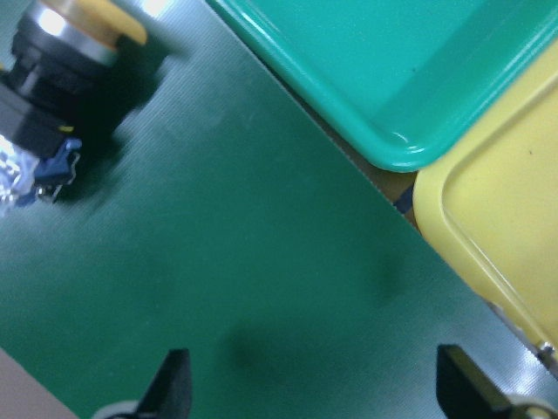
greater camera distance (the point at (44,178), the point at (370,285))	point at (370,285)
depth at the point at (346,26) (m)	0.22
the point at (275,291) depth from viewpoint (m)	0.16
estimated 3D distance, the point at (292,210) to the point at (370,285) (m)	0.04
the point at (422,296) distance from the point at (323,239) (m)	0.05
